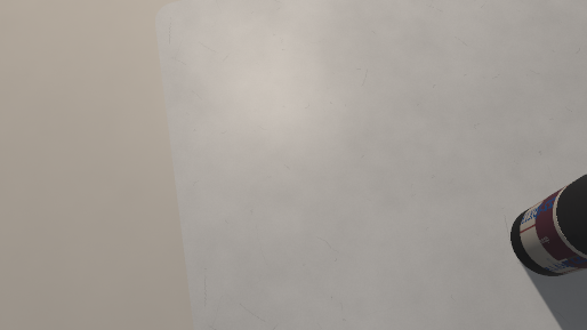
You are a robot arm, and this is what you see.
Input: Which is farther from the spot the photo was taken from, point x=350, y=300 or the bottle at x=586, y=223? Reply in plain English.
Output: I'd go with point x=350, y=300.
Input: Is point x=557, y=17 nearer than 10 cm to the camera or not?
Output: no
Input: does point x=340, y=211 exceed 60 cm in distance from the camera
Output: no
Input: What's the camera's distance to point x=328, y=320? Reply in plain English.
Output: About 28.8 cm.
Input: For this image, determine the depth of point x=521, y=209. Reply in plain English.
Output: Roughly 30.5 cm from the viewpoint.
